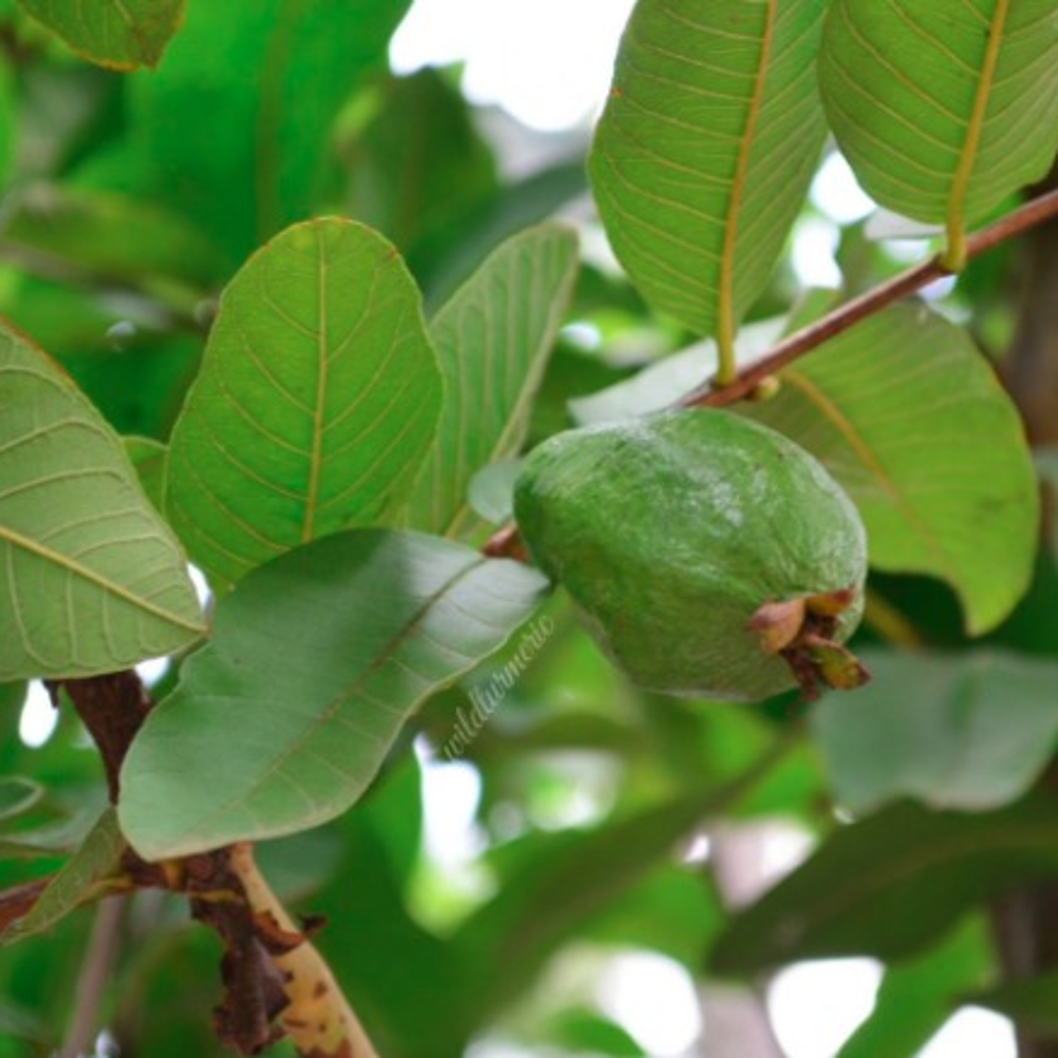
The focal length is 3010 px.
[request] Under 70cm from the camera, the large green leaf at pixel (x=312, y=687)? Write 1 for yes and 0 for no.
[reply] 1
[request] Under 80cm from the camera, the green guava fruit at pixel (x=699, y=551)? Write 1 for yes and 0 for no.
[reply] 1
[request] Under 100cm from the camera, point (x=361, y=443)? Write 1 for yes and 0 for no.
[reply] 1
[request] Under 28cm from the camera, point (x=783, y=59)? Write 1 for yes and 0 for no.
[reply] 0
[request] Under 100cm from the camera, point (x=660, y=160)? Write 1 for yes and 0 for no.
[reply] 1
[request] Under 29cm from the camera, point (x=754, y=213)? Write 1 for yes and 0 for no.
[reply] 0
